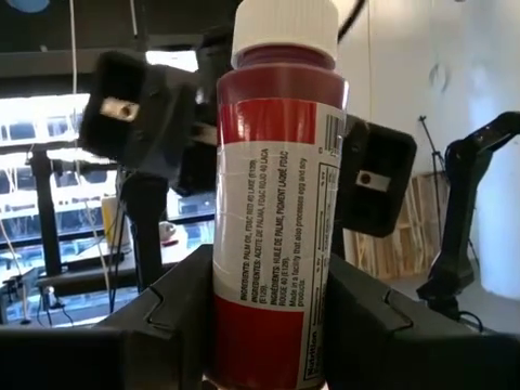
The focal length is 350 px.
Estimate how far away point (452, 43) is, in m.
2.846
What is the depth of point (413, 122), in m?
3.223
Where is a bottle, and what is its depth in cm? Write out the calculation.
Location: (284, 91)
Opposite edges: (217, 192), (335, 196)
Size in the image = sqrt((335 - 217)^2 + (196 - 192)^2) = 118 px
Actual size: about 2.8 cm
Distance from the camera = focal length * actual size / size in the image = 350 * 2.8 / 118 = 8.3 cm
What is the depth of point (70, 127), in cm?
314.7
